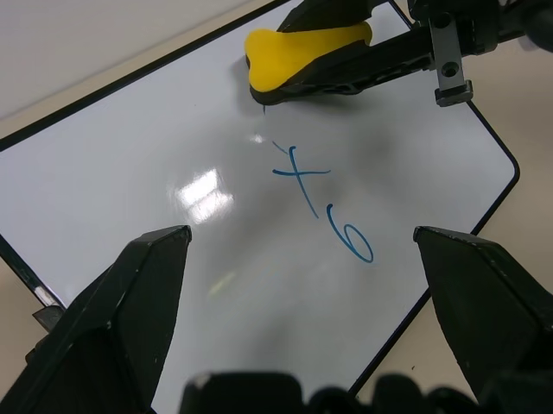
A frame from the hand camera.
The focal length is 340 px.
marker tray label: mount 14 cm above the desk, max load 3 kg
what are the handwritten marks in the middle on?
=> a whiteboard
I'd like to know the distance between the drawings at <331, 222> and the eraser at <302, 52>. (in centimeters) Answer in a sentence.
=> I'd say 9.3 centimetres.
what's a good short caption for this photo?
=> robot gripper over a marked whiteboard
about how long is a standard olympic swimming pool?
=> 50 metres
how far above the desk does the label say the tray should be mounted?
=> it should be mounted 14 cm above the desk.
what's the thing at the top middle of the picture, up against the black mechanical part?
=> it's a rounded yellow thing with a dark base, likely an eraser.
